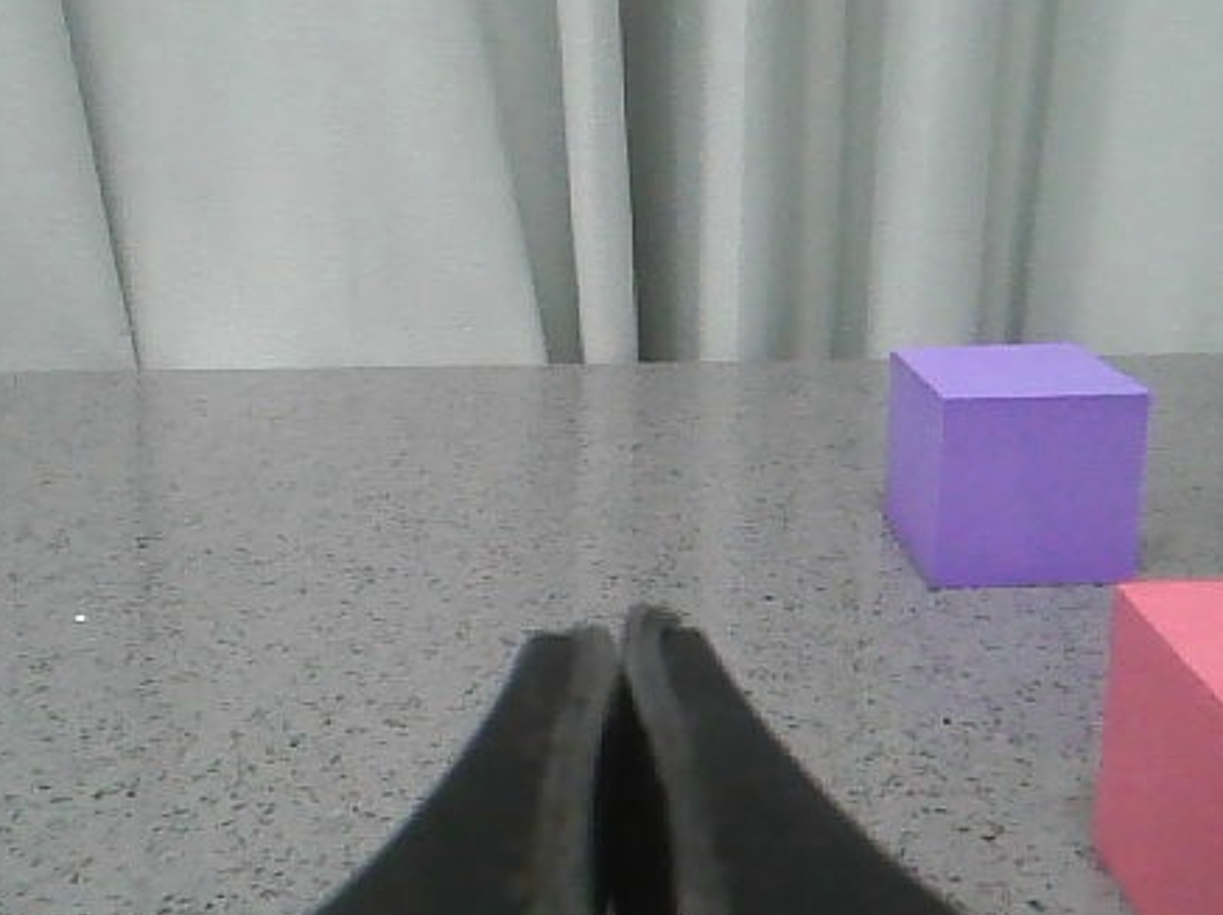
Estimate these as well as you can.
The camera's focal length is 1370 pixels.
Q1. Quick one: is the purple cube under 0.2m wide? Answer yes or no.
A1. Yes.

